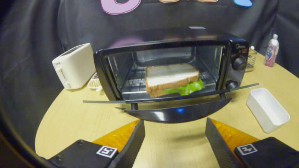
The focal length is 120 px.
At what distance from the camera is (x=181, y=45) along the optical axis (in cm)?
20.2

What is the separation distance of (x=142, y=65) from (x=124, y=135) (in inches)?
13.03

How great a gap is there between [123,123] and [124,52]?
0.650 feet

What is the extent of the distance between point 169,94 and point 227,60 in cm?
15.2

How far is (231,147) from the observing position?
6.8 cm

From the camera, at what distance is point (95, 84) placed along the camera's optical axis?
1.429ft

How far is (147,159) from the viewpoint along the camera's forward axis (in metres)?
0.210

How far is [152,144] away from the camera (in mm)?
238

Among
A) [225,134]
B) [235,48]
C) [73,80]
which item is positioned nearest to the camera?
[225,134]

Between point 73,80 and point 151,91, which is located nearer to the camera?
point 151,91

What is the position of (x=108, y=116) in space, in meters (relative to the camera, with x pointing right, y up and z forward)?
(-0.117, -0.103, 0.316)

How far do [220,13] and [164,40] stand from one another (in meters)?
0.604

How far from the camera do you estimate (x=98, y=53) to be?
0.709ft

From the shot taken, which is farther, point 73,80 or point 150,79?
point 73,80

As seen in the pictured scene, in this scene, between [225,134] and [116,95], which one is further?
[116,95]

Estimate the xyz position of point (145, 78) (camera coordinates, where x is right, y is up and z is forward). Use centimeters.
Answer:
(-0.9, 1.3, 26.8)

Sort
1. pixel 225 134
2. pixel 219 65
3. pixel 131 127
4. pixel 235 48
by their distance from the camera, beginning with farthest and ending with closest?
pixel 219 65 > pixel 235 48 > pixel 131 127 > pixel 225 134

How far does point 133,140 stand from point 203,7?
731mm

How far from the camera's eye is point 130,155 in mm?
88

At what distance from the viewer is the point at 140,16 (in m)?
0.576

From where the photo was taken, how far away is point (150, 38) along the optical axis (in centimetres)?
24.0

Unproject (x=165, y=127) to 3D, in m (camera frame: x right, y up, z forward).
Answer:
(0.032, -0.118, 0.270)

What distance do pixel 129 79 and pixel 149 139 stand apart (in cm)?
19.2
